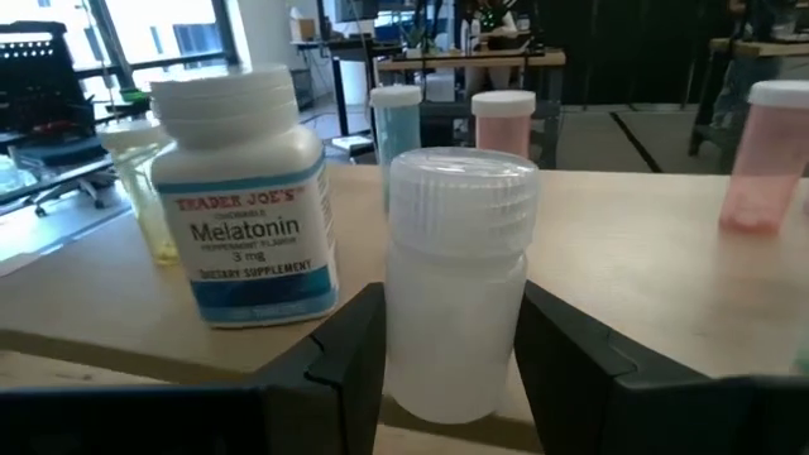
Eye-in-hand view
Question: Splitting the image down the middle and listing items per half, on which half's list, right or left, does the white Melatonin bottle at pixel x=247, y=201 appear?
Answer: left

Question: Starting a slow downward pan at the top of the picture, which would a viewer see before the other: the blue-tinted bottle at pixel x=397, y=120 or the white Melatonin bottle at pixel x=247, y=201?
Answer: the blue-tinted bottle

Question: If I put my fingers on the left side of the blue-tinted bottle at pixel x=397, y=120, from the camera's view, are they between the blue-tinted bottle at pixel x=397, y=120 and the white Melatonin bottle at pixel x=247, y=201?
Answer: yes

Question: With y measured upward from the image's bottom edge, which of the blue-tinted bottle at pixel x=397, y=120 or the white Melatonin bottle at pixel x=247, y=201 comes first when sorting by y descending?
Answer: the blue-tinted bottle

